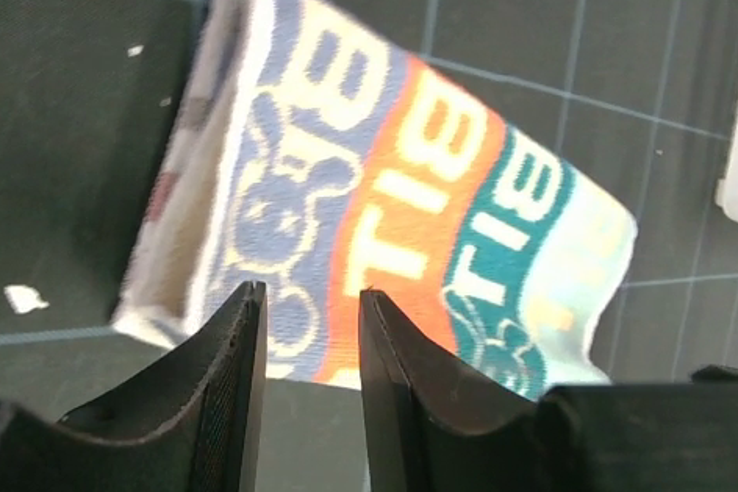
Lining my fingers up with the folded towel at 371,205 takes a sideways move of 21 millimeters to the right.
The along-axis distance from the fingertips to the folded towel works out to 69 millimeters.
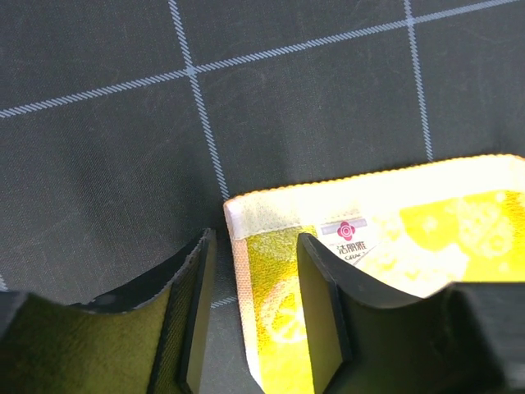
Lining my fingers up with the towel at 426,222 takes a sideways move of 91 millimeters to the right.
The along-axis distance from the fingertips to the towel at 426,222 works out to 17 millimeters.
